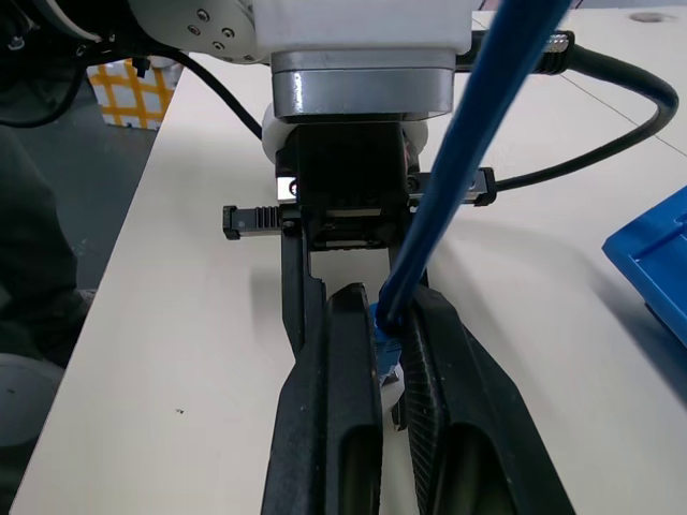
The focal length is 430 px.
* **measured depth of the surface at (x=329, y=81):** 92 mm
* **deeper object, the surface at (x=246, y=28) vs the surface at (x=405, y=277):** the surface at (x=246, y=28)
* **measured depth of the surface at (x=583, y=430):** 152 mm
* **estimated depth of the surface at (x=323, y=325):** 77 mm
